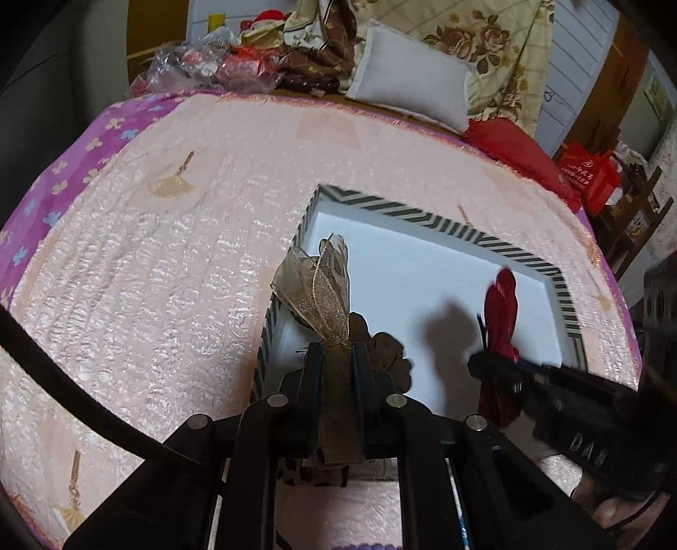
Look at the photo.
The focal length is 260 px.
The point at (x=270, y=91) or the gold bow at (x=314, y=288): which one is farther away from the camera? The point at (x=270, y=91)
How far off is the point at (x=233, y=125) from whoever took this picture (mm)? 345 millimeters
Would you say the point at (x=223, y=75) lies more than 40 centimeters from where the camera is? Yes
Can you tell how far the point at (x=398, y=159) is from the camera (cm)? 37.1 centimeters
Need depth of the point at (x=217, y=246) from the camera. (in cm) 21.5 centimeters
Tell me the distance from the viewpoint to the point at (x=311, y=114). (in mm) 410 millimeters
